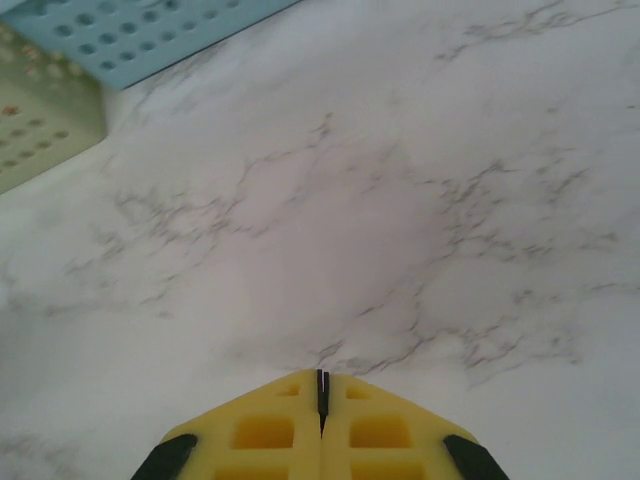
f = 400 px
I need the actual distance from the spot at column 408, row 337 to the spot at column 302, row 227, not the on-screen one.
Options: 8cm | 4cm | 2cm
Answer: 8cm
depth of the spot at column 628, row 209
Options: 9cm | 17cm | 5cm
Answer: 17cm
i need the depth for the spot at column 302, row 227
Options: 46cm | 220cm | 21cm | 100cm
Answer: 21cm
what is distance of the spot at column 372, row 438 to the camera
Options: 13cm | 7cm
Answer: 7cm
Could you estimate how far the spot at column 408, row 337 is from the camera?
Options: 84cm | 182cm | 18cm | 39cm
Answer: 18cm
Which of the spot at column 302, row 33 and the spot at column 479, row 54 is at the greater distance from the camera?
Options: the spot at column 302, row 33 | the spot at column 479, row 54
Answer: the spot at column 302, row 33
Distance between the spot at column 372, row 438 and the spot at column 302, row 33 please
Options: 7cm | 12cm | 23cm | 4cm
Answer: 23cm
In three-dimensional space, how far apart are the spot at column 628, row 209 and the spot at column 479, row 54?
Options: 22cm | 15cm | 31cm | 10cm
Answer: 10cm
